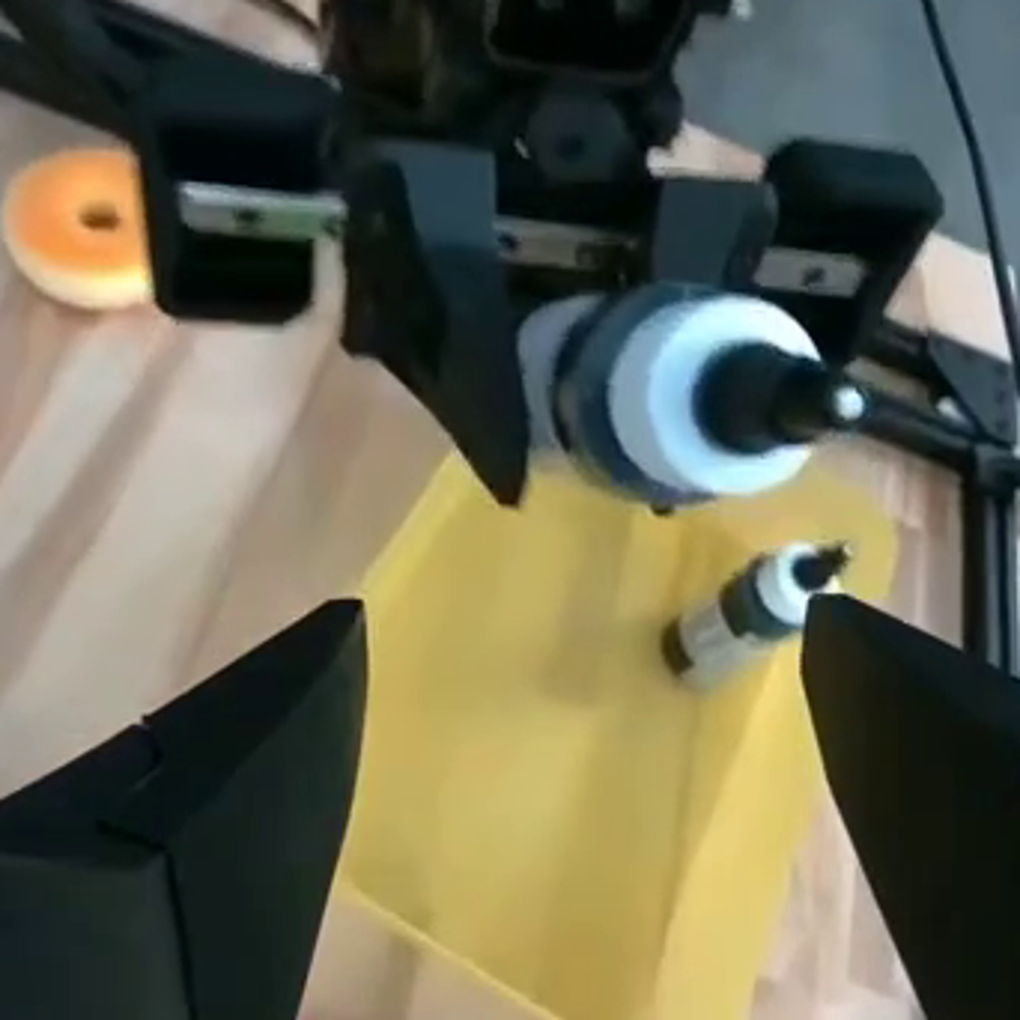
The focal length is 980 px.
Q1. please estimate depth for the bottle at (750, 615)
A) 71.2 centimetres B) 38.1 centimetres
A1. B

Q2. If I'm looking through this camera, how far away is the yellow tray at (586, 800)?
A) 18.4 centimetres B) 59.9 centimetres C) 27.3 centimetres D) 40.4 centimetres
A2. D

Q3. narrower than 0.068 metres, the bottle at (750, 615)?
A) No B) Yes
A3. B

